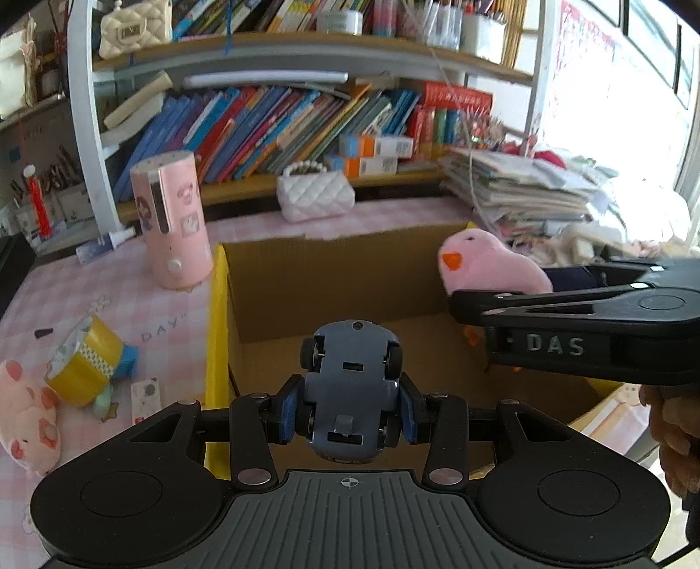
(1) How much distance separates the camera from the white quilted purse seen at <315, 195>, in millimeters? Digits only.
Solution: 517
(2) Looking at this photo, what's the depth of the pink cylinder seen at <173, 223>, in millimeters? Digits only.
Solution: 329
(3) Quick check: how far is the surface at <223, 180> from the yellow tape roll seen at <88, 361>, in millimeters? Digits only.
Solution: 471
(4) Tell me if the surface at <223, 180> is beyond 1000 millimetres from the camera. Write 1 for yes and 0 for no.
Solution: 0
(5) How far away from the viewer does the pink checked tablecloth seen at <110, 289> sit, in millimeters? Digits only.
Solution: 377
(6) What is the distance between the camera and the small blue-grey toy car seen at <350, 390>, in millimeters? Digits only.
Solution: 124
(7) How far does the open cardboard box seen at <306, 280> lie from the point of view of this shot, in millimeters? Digits only.
Solution: 302
